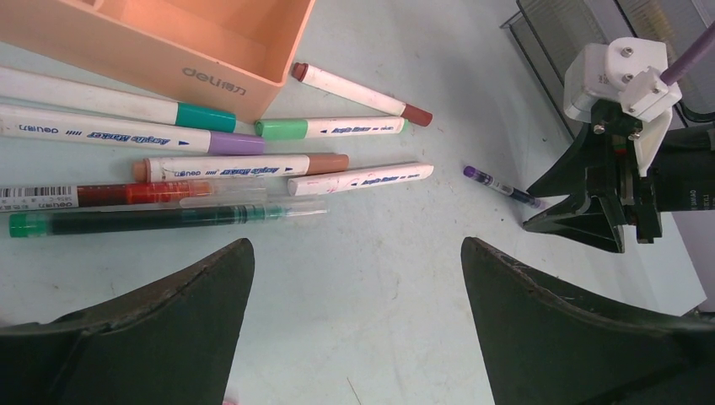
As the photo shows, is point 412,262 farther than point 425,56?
No

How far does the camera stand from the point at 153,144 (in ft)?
0.586

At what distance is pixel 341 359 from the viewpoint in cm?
20.6

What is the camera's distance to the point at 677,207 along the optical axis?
0.244 metres

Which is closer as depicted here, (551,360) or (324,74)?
(551,360)

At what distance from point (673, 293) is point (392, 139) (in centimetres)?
52.0

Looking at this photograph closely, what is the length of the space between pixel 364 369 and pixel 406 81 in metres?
0.233

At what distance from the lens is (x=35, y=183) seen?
0.153 m

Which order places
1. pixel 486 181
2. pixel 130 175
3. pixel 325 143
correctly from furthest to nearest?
pixel 486 181 > pixel 325 143 > pixel 130 175

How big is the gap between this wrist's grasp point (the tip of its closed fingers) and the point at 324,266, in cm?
7.4

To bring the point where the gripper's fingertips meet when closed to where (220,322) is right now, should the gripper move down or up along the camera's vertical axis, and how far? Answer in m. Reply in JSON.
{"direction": "down", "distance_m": 0.020}

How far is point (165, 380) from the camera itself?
83 millimetres

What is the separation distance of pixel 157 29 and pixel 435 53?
250 millimetres

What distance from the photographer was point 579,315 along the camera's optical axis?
0.237 feet

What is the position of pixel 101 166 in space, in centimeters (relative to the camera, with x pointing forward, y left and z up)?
(16.8, 12.1, 1.7)

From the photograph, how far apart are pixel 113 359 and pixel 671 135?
321mm

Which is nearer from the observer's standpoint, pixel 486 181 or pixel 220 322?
pixel 220 322

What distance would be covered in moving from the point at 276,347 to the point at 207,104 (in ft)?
0.449

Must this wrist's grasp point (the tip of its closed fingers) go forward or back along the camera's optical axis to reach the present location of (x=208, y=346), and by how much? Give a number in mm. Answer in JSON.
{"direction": "back", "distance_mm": 43}

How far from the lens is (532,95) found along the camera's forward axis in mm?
452

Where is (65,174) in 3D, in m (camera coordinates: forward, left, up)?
(0.159, 0.131, 0.013)

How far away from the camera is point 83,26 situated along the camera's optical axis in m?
0.153

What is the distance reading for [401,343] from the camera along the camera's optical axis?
0.762 ft

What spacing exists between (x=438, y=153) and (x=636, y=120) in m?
0.139

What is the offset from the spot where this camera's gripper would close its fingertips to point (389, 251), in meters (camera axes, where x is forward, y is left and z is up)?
(0.100, -0.023, -0.015)

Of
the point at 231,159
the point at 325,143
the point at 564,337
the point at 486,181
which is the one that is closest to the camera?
the point at 564,337

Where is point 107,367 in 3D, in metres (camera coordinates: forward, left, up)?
(0.064, 0.045, -0.029)
